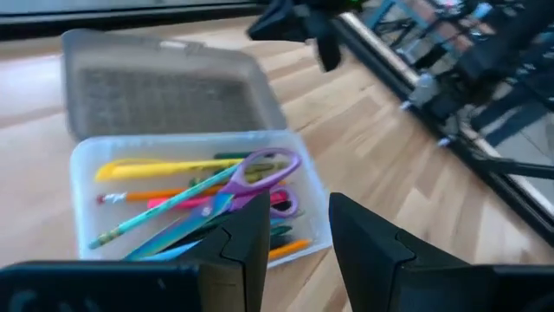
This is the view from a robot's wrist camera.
Q1. Depth reading at the surface at (269, 267)? Roughly is fine. Spell it out.
A1. Twenty-seven centimetres

Q2. how far away is the surface at (370, 247) from the camera in this shot
Roughly is fine. Spell it out.
A2. Seven centimetres

Q3. Is the surface at (376, 223) out past 4 centimetres from the camera?
A3. Yes

Q4. Which of these is closer to the viewer: the surface at (357, 140) or the surface at (241, 126)?
A4. The surface at (241, 126)

Q5. Ranking the surface at (286, 63) and the surface at (243, 124) by distance from the camera, which comes out farther?
A5. The surface at (286, 63)

Q6. Q: distance between the surface at (241, 126) and the surface at (357, 140)? Roughly is fine. Spell it out.
A6. Twenty-one centimetres

